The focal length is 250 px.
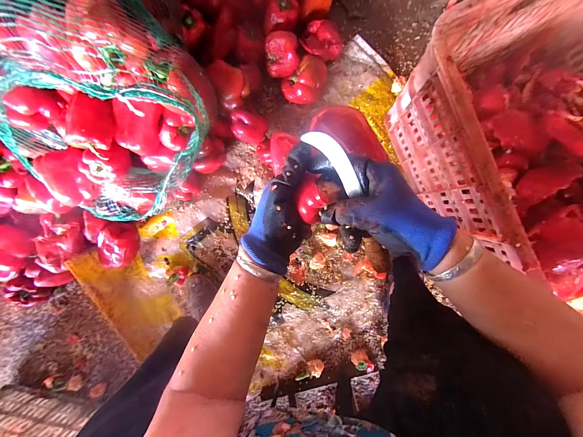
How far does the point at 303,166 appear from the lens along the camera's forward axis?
0.927 feet

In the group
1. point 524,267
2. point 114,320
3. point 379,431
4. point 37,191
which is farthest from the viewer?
point 114,320

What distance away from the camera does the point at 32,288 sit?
2.008 feet

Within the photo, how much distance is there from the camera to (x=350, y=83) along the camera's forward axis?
1.926 ft

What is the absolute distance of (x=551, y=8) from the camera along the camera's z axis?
37.5 centimetres

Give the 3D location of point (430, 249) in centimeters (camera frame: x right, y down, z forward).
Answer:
(13.5, 3.0, 23.8)

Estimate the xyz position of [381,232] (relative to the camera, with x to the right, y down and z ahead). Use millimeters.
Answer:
(89, 14, 241)

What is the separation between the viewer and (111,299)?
653 mm

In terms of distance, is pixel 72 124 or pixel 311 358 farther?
pixel 311 358

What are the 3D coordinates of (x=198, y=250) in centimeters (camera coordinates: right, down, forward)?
(-24.2, 8.2, 63.7)

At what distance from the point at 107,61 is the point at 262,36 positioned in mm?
361

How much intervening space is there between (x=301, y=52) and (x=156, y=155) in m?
0.386

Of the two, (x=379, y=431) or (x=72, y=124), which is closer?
(x=379, y=431)

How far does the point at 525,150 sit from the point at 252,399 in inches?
31.88

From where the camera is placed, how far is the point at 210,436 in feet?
0.721

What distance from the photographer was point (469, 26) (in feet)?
1.065

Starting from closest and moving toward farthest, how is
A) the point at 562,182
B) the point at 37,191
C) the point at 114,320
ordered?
the point at 562,182 < the point at 37,191 < the point at 114,320

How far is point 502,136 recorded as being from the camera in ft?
1.392

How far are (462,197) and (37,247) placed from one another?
91.1cm

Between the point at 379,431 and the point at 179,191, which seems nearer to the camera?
the point at 379,431

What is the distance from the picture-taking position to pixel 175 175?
475 millimetres

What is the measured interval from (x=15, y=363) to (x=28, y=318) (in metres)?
0.151

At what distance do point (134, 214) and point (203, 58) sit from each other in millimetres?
377
